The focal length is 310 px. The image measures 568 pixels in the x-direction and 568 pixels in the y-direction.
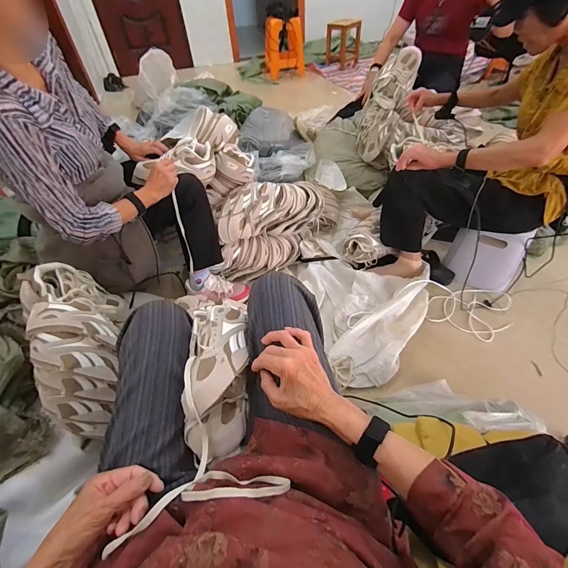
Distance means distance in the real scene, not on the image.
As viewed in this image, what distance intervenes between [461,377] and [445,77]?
1499 mm

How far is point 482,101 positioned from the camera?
1044 millimetres

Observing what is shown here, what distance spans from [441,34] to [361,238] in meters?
1.18

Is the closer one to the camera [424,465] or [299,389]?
[424,465]

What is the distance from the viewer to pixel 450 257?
1.12m

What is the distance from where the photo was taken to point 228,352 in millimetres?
489

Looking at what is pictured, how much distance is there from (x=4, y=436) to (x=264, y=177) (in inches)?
50.17

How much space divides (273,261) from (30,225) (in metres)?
0.81

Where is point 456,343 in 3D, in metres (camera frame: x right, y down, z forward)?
(0.540, 0.186, 0.960)

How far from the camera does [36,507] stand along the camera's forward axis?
56.7 centimetres

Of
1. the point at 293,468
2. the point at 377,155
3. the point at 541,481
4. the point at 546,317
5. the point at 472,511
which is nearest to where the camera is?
the point at 472,511

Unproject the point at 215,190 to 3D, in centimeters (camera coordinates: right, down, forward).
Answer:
(-23.6, -32.1, 105.1)

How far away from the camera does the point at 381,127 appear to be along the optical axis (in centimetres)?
129.8

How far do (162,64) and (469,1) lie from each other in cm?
181.2

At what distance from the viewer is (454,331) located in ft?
3.19

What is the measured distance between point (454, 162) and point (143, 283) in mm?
1059

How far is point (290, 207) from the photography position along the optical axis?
1037 millimetres

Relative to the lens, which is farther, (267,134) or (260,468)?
(267,134)

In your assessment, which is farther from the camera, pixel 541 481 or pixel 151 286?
pixel 151 286

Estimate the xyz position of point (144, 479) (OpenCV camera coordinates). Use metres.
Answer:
(-0.172, 0.242, 0.378)

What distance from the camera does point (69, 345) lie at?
1.916 ft

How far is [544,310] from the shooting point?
0.99 metres

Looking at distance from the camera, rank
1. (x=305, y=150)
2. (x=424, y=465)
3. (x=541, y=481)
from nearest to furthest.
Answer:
(x=424, y=465), (x=541, y=481), (x=305, y=150)
